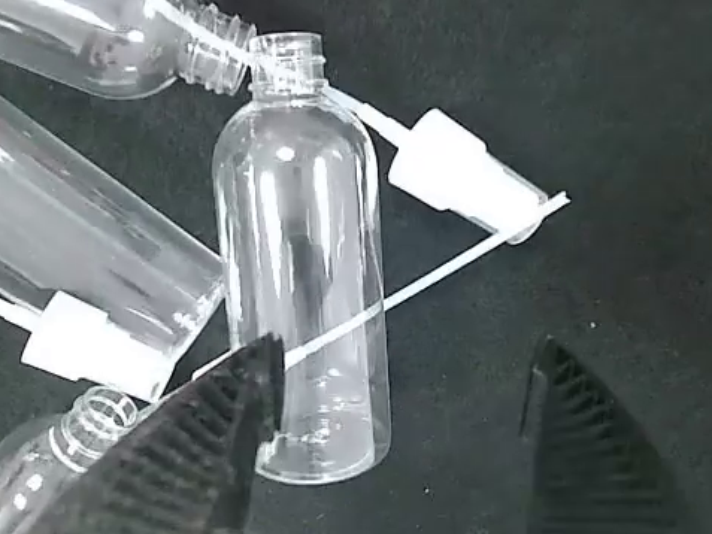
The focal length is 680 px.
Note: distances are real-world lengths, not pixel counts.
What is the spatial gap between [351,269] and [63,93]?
0.097 m

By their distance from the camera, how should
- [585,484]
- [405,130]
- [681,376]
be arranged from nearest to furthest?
[585,484]
[405,130]
[681,376]

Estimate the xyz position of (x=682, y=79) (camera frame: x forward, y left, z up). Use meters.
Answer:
(0.194, -0.092, 0.053)

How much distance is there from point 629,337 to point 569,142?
67 mm

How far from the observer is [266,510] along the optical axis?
240 mm

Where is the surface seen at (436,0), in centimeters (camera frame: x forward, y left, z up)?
(18.6, -2.2, 7.3)

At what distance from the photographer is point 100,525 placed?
86mm

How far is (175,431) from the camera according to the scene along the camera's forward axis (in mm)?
105

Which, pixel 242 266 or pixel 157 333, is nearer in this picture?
pixel 242 266

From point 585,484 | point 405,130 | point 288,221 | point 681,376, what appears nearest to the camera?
point 585,484

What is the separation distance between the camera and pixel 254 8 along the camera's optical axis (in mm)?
185

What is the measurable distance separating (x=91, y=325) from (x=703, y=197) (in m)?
0.186

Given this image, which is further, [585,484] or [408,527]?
[408,527]

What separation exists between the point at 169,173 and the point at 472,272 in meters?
0.097

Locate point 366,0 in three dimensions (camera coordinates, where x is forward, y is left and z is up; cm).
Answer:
(18.5, -0.3, 7.3)

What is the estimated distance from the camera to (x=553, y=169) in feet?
0.660

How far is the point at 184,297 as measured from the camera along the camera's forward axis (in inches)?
7.91

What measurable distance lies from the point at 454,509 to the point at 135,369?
0.121 metres

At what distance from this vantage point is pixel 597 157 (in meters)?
0.200

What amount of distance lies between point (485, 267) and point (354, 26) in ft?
0.268

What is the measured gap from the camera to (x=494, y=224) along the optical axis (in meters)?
0.197

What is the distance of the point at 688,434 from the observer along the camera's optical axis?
0.759 ft

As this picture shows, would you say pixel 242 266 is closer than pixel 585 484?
No
